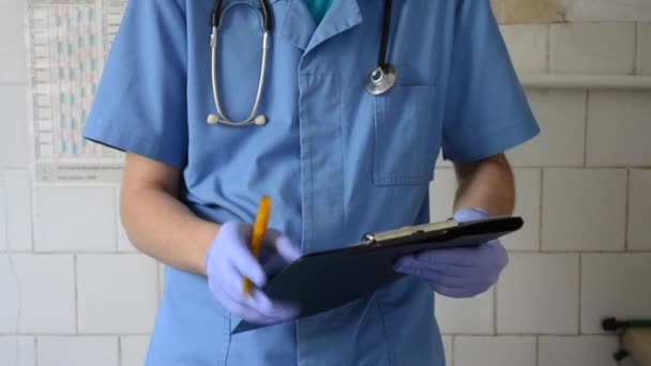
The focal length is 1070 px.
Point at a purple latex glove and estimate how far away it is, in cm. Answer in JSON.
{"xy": [458, 263], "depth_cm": 138.9}
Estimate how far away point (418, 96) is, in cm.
148.9
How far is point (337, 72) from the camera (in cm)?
145.3
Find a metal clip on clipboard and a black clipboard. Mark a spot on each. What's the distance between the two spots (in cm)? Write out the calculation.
Metal clip on clipboard: pixel (406, 232), depth ≈ 121.4 cm
Black clipboard: pixel (371, 263), depth ≈ 124.8 cm
Gap across the image ≈ 5.4 cm
Depth gap = 124.8 - 121.4 = 3.4 cm
Total distance = sqrt(gap across the image^2 + depth gap^2) = sqrt(5.4^2 + 3.4^2) = 6.4 cm
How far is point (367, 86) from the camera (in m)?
1.465
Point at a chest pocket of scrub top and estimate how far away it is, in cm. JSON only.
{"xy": [405, 136], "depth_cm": 148.1}
